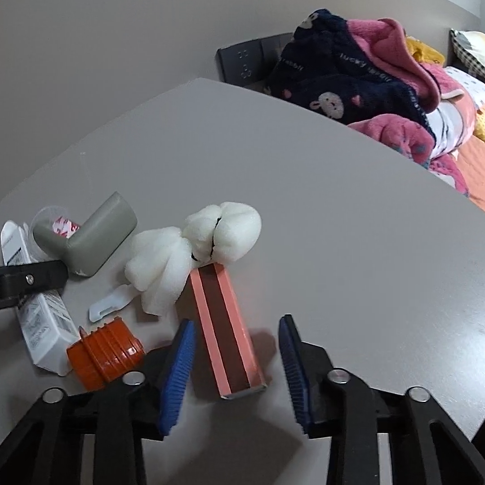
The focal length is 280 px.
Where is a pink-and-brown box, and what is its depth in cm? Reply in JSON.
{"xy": [228, 331], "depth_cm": 11.8}
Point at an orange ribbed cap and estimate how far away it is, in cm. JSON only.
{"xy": [106, 351], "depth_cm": 10.1}
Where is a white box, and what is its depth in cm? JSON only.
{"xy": [42, 318], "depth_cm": 12.5}
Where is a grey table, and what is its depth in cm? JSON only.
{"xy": [349, 233], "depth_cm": 16.0}
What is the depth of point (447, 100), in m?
0.402
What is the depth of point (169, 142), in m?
0.257
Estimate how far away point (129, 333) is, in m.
0.111
